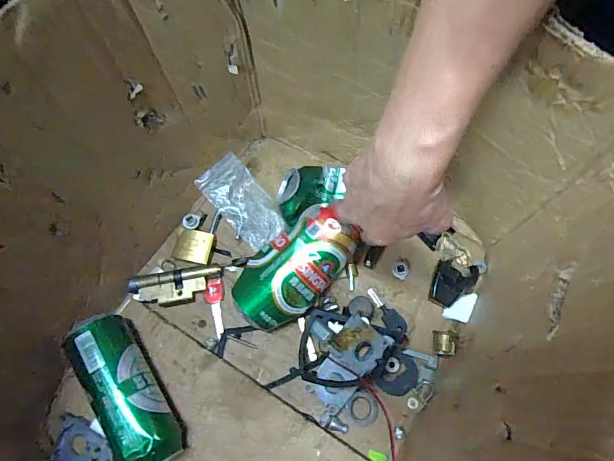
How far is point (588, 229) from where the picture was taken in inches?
12.29

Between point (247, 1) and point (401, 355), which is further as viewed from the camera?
point (401, 355)

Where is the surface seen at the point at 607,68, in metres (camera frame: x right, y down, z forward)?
(0.189, -0.102, 0.265)

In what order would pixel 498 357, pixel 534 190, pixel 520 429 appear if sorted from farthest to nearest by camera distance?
pixel 534 190
pixel 498 357
pixel 520 429

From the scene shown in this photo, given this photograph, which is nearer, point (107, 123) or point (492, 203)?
point (107, 123)

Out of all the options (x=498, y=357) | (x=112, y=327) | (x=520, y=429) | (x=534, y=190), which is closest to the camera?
(x=520, y=429)

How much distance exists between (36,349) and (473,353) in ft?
1.537

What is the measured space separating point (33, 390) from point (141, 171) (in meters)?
0.264

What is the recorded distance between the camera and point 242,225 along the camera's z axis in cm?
55.1

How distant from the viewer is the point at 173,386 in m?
0.474

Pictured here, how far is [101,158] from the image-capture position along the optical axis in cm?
42.2

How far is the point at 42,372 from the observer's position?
467 mm

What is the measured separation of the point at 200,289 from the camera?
20.57 inches

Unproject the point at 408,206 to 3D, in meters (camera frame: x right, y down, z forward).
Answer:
(0.076, -0.018, 0.316)

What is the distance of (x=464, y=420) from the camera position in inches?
14.12

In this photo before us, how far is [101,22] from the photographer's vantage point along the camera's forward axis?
1.124ft

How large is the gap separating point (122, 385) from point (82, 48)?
1.035ft

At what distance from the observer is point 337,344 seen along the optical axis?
477mm

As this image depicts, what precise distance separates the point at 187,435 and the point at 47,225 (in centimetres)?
26.1

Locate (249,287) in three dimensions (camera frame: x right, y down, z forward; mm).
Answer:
(-66, 65, 483)

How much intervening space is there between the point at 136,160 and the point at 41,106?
138 mm

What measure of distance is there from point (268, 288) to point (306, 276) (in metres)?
0.045

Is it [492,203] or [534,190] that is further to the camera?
[492,203]
